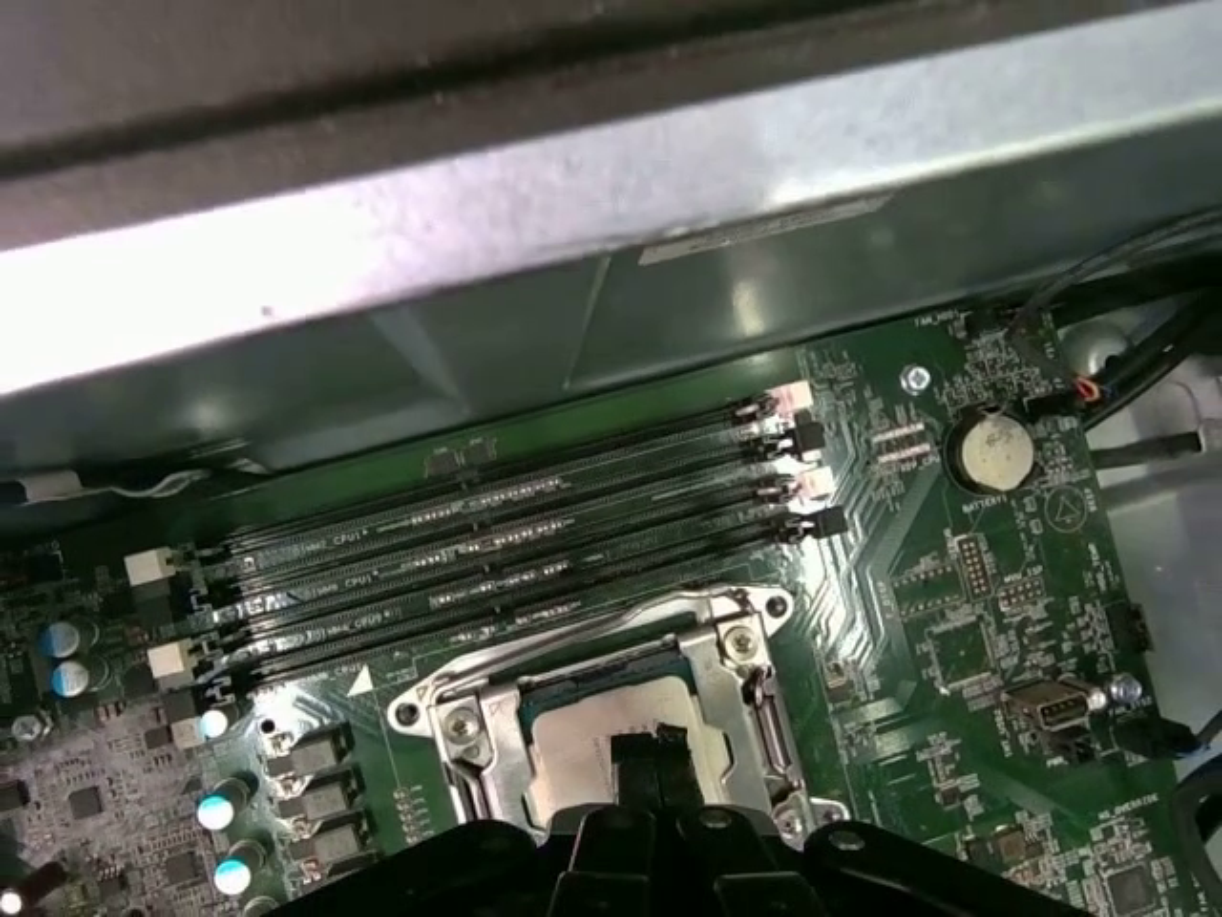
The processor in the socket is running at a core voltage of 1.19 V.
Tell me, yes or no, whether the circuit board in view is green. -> Yes, it is green.
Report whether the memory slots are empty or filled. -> Empty
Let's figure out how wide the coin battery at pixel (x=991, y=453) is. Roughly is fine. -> 23 millimeters
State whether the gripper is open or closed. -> The gripper looks closed, with its fingertips together.
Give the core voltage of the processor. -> 1.19 V
